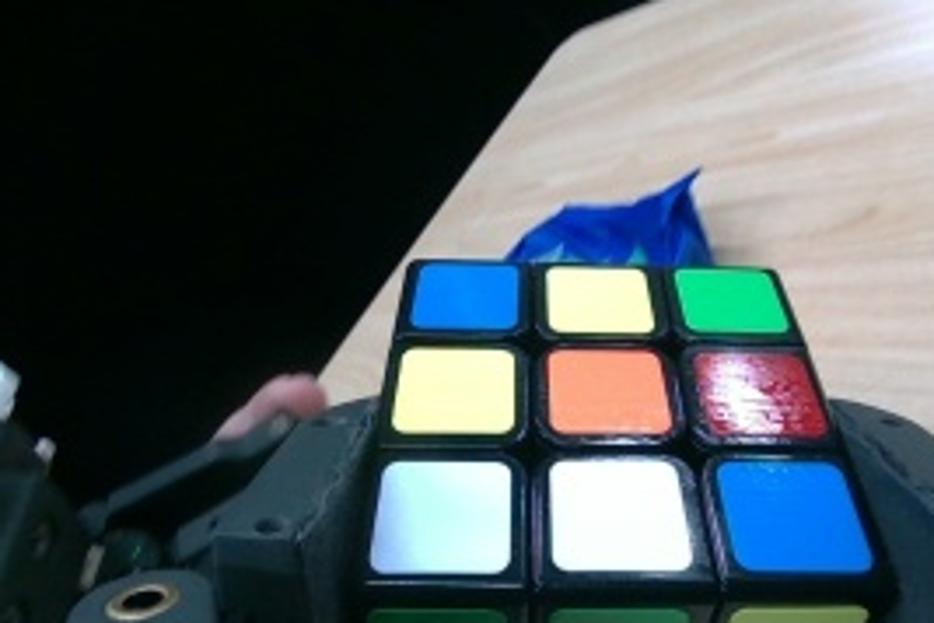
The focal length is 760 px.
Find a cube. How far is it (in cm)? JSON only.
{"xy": [610, 421], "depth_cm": 9.3}
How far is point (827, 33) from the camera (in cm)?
40.1
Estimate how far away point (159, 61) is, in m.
0.940
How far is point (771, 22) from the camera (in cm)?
44.6
